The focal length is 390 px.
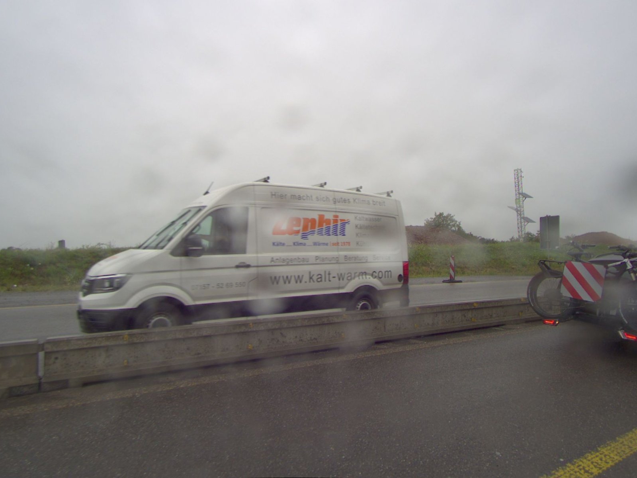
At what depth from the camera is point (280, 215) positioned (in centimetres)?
640

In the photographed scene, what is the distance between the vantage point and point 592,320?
515 cm

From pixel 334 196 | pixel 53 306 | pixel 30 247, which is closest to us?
pixel 334 196

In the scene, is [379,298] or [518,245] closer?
[518,245]

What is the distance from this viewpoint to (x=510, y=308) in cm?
567

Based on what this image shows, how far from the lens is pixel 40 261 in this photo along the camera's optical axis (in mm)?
16737

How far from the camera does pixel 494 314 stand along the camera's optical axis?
18.9ft

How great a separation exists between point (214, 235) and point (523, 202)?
4441 mm

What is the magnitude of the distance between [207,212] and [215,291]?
1.15m

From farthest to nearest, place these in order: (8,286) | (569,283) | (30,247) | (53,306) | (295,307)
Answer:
(30,247), (8,286), (53,306), (295,307), (569,283)

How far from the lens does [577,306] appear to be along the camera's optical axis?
5322mm

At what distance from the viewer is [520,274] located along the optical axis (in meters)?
5.70

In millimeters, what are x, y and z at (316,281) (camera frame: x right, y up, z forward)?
(-45, -703, 6745)

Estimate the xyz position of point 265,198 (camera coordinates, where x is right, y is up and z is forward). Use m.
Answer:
(-0.91, 0.67, 6.73)

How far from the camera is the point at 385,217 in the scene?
25.3ft

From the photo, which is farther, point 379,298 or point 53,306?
point 53,306

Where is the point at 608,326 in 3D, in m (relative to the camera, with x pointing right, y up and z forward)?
(3.54, -1.04, 5.01)

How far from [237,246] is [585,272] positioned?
479 cm

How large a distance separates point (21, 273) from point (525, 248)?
18.6 m

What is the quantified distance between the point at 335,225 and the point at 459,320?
2.84 meters

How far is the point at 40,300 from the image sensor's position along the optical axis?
31.7 ft

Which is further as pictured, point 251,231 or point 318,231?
point 318,231

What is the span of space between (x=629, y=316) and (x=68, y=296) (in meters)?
11.8
